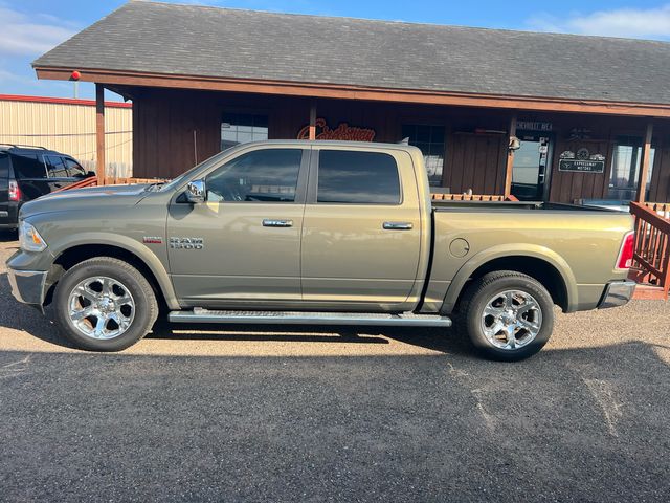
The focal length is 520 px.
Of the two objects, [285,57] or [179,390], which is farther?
[285,57]

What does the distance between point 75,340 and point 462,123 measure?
10152mm

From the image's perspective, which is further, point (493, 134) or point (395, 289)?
point (493, 134)

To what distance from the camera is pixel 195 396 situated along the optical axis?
373 centimetres

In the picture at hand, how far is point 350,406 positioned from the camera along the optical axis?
3.68 m

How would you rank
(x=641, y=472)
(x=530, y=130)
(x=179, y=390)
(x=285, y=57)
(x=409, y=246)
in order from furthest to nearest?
(x=530, y=130)
(x=285, y=57)
(x=409, y=246)
(x=179, y=390)
(x=641, y=472)

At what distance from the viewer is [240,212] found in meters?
4.46

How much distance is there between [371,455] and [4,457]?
6.80 feet

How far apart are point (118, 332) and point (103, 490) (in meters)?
2.06

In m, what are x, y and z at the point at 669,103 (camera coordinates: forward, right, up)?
(9.81, 6.33, 2.80)

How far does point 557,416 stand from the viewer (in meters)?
3.65

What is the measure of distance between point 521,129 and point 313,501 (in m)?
11.7

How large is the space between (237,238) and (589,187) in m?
11.3

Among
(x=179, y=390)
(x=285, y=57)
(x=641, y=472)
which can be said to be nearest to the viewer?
(x=641, y=472)

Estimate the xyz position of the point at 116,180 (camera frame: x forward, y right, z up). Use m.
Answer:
(10.05, -4.23, 1.37)

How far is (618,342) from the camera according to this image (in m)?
5.30

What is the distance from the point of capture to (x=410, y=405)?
373 cm

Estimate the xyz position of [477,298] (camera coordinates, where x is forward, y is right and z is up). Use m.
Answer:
(4.59, 1.26, -0.41)

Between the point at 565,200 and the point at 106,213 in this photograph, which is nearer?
the point at 106,213

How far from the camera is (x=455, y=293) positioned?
4.64 m

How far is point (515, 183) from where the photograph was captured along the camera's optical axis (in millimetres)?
13102

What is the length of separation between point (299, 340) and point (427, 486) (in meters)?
2.44

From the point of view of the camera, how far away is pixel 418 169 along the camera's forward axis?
4695mm
